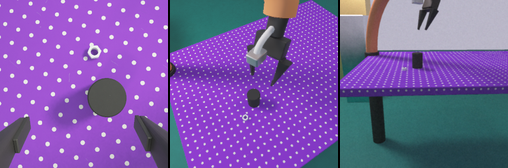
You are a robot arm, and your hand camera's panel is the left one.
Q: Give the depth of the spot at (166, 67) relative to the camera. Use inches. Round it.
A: The spot at (166, 67) sits about 11 inches away.
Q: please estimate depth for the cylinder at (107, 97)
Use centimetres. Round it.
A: Around 20 centimetres.
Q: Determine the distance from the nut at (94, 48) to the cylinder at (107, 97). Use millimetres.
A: I get 100 millimetres.
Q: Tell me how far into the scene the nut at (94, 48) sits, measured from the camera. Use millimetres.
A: The depth is 265 millimetres.
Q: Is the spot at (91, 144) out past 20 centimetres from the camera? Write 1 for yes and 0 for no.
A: 1
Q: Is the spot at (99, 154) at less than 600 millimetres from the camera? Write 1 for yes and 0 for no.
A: 1
